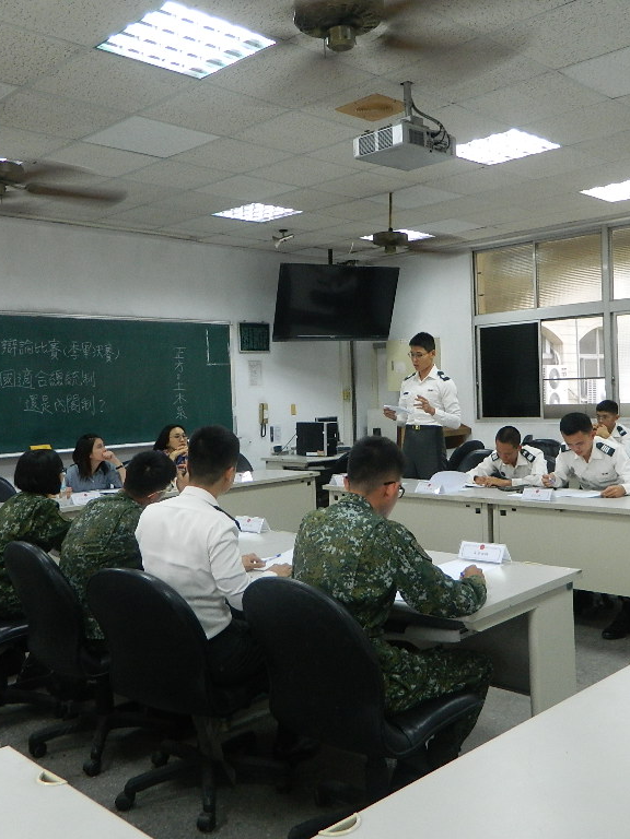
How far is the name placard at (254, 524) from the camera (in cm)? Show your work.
Edge pixels: (236, 523), (268, 526)
Real span: about 16.9 cm
Span in pixels = sqrt((268 - 236)^2 + (526 - 523)^2) = 32 px
Focal length: about 810 px
Distance from the camera = focal length * real span / span in pixels = 810 * 16.9 / 32 = 427.8 cm
